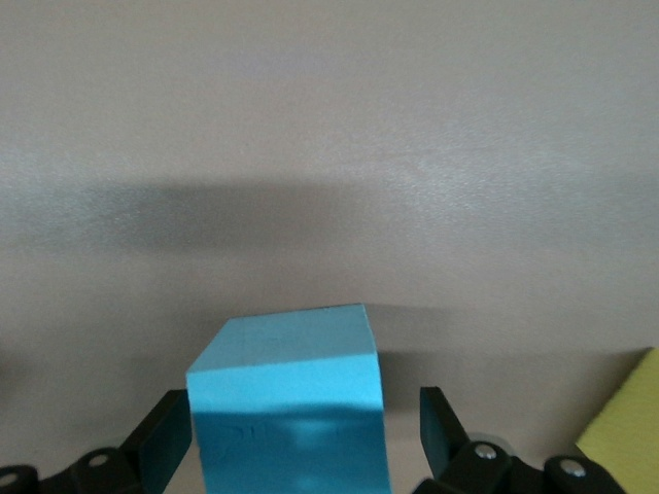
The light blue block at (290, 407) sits 4 centimetres from the gripper's fingertips.
